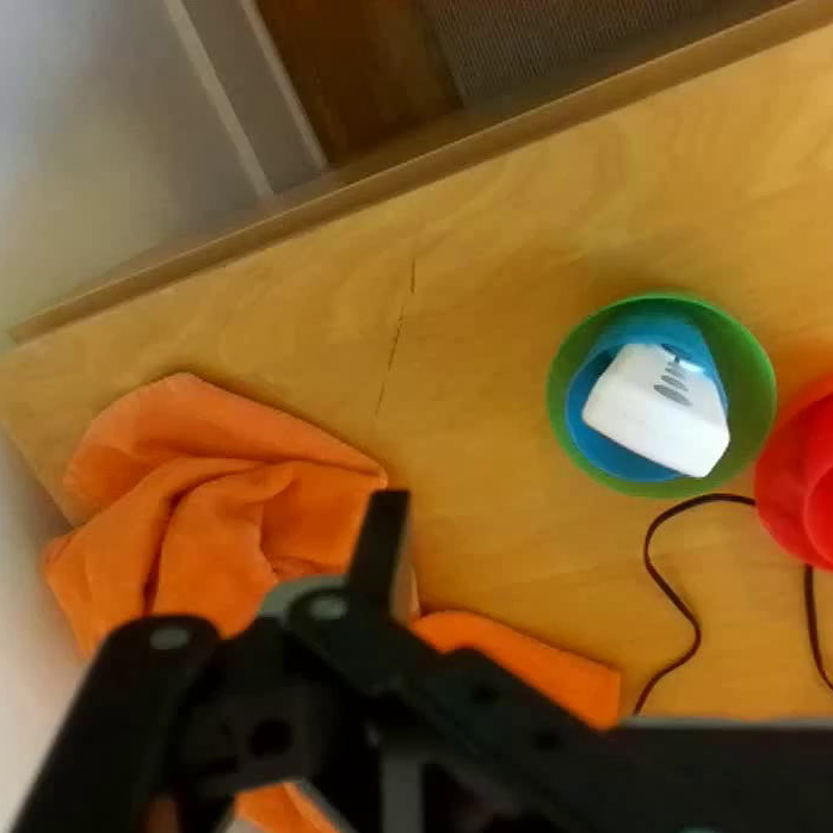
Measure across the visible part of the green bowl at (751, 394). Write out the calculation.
Physical size ~ 11.6 cm
Opposite edges: (545, 395), (776, 395)
Size in pixels = 776 - 545 = 231 px
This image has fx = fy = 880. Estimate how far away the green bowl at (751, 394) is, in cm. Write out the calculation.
Distance from the camera = focal length * physical size / size in pixels = 880 * 11.6 / 231 = 44.2 cm
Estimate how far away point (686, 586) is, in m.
0.568
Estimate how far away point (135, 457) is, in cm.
59.4
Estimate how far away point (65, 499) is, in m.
0.656
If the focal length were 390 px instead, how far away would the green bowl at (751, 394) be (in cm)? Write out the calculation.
Distance from the camera = focal length * physical size / size in pixels = 390 * 11.6 / 231 = 19.6 cm
